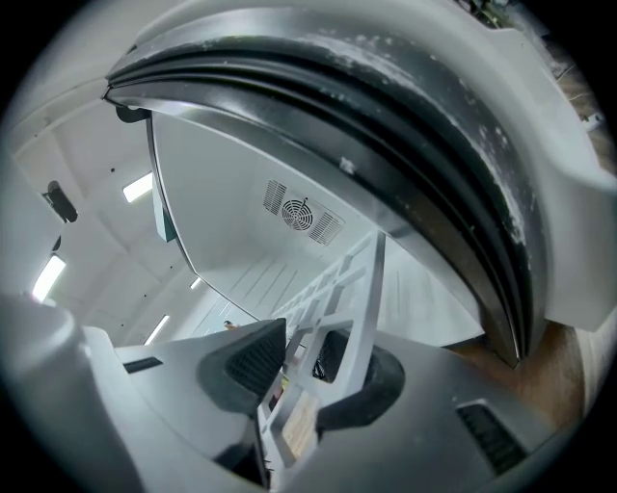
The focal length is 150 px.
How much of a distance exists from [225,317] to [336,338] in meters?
4.73

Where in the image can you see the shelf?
(352,290)

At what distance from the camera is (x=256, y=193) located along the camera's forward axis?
34.1 centimetres

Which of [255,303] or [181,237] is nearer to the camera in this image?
[181,237]

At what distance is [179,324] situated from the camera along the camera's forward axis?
302.3 centimetres

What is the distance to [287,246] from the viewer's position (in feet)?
1.39

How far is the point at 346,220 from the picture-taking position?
0.30 m

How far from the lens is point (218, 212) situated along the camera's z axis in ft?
0.90

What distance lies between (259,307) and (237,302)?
57mm

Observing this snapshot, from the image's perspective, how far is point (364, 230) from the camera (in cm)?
30.3

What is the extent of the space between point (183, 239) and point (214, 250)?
4.58 inches

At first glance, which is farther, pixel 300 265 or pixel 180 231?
pixel 300 265

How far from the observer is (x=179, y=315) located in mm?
3120

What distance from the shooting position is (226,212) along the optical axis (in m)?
0.30

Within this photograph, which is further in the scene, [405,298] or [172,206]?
[405,298]

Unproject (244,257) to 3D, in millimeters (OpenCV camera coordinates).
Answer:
(-178, 28, 404)

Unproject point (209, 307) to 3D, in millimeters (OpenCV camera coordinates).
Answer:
(-2786, 1738, 3619)

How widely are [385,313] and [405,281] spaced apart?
7.3cm
